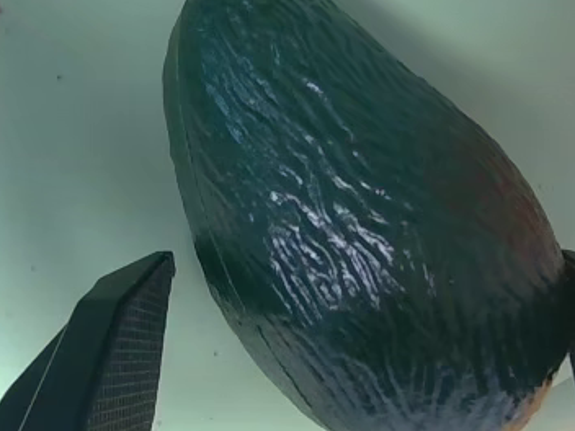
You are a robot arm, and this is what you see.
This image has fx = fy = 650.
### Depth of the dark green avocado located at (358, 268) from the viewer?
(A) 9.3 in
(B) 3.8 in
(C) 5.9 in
B

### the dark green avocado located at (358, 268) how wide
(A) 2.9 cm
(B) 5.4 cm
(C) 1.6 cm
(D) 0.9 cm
B

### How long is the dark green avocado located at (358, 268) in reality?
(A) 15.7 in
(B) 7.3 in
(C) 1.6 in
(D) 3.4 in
D

